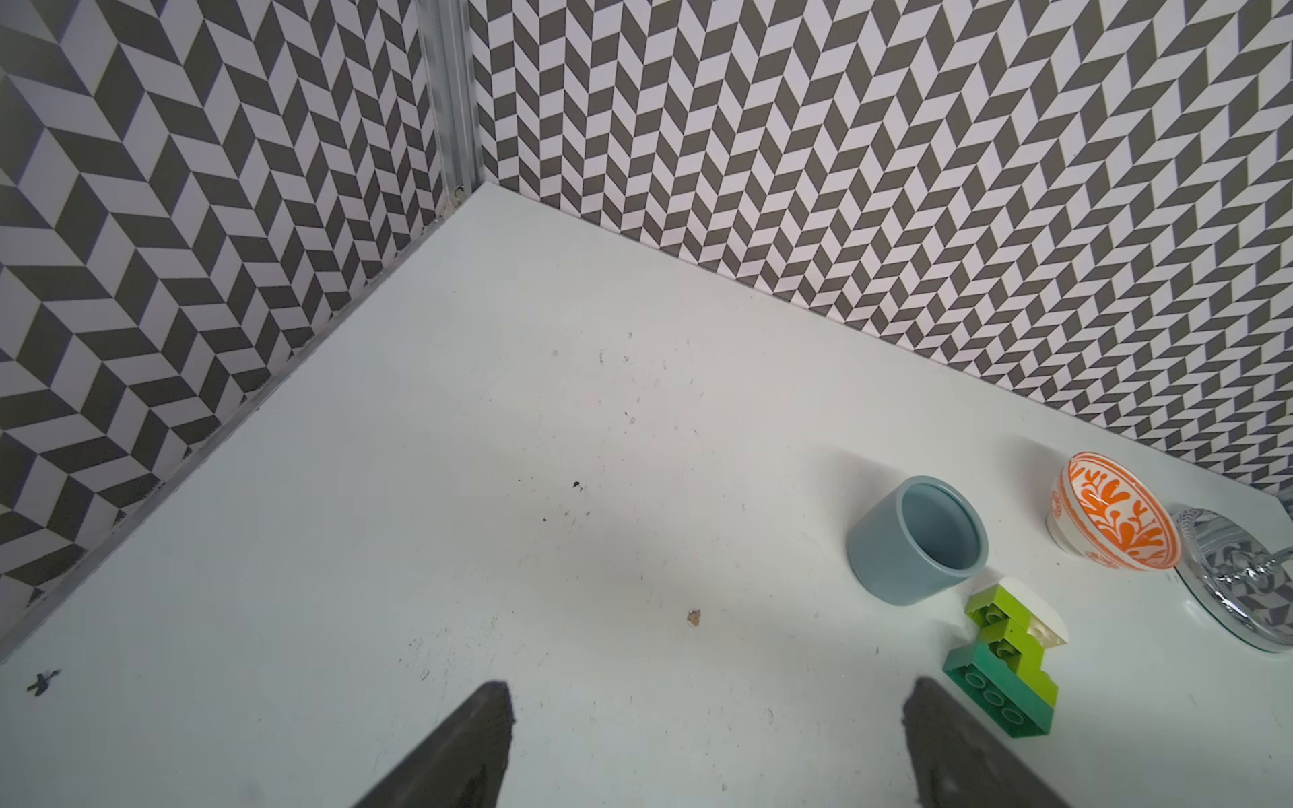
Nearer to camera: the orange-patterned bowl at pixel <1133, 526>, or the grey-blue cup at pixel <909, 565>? the grey-blue cup
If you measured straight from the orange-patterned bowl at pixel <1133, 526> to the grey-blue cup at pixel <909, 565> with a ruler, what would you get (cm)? 32 cm
